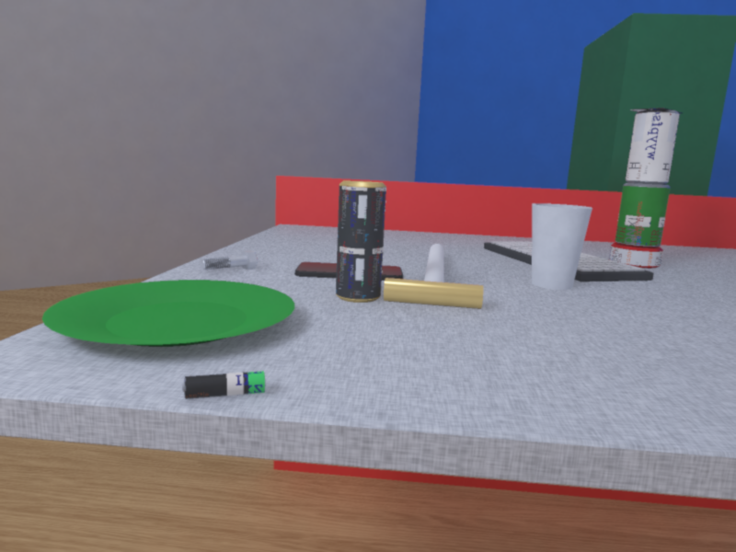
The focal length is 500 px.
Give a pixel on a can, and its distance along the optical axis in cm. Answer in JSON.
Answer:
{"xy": [642, 214], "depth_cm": 87.1}

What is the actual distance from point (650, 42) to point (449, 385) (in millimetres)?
1461

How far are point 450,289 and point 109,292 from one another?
1.170 ft

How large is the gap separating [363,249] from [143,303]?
23.4cm

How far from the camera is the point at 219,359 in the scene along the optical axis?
0.39m

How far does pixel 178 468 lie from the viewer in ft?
4.65

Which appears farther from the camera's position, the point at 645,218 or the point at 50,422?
the point at 645,218

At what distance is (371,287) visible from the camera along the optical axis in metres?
0.57

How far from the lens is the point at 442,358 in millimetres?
412

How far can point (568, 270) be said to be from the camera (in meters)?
0.68

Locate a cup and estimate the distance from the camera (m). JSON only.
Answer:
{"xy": [557, 244], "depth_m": 0.667}

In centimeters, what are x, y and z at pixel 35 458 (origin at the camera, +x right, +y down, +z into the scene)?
(-94.6, 52.0, 143.2)

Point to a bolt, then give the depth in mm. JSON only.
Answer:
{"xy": [231, 262], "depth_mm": 697}

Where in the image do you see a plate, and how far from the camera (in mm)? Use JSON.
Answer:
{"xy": [168, 312], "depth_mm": 488}

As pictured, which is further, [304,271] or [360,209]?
[304,271]

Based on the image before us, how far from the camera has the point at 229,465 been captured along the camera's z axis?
1440mm

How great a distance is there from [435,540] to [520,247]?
2.392 ft

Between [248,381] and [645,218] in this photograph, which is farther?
[645,218]

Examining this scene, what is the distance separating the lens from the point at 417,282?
569mm

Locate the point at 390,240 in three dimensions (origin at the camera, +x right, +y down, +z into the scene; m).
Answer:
(0.048, -0.076, 1.082)

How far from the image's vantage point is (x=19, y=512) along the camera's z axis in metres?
1.21
